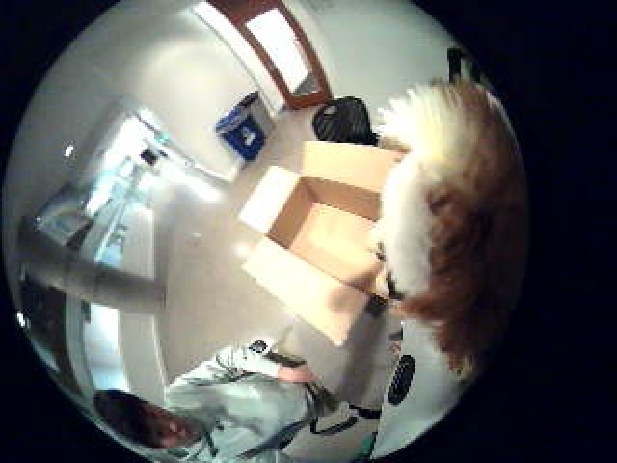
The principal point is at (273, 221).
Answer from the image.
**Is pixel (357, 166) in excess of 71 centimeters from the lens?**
No.

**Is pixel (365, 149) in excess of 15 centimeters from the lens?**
Yes.

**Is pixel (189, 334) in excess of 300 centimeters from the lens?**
No.

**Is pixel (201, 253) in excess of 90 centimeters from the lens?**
Yes.

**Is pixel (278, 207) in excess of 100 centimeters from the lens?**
No.

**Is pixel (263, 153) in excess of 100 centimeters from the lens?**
Yes.

